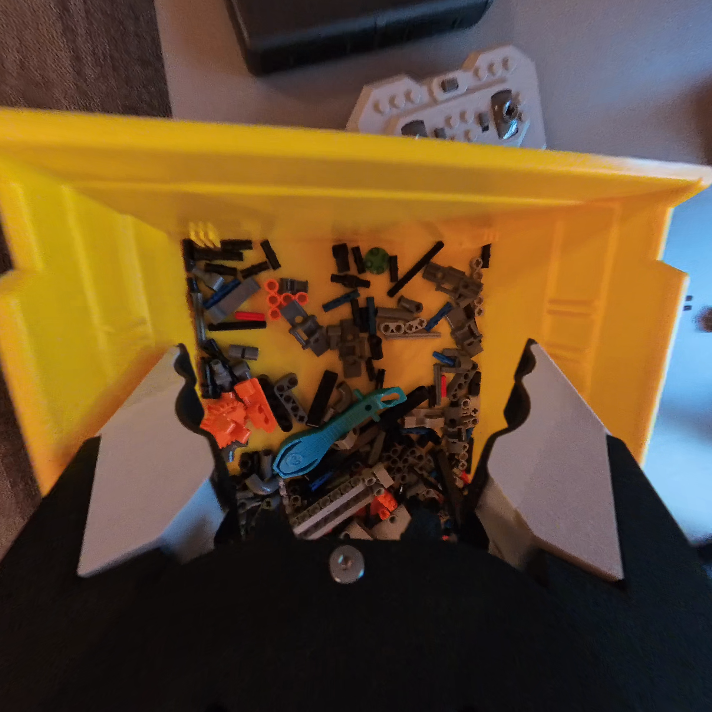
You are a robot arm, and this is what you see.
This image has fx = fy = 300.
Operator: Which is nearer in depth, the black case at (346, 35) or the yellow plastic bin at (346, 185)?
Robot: the yellow plastic bin
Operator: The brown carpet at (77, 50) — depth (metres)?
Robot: 0.645 m
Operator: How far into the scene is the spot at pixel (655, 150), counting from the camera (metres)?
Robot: 0.211 m
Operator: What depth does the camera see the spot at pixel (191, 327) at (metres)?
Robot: 0.162 m
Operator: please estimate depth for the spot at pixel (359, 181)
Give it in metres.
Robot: 0.094 m
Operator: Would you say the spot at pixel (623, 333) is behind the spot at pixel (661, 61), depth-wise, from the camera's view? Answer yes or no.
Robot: no
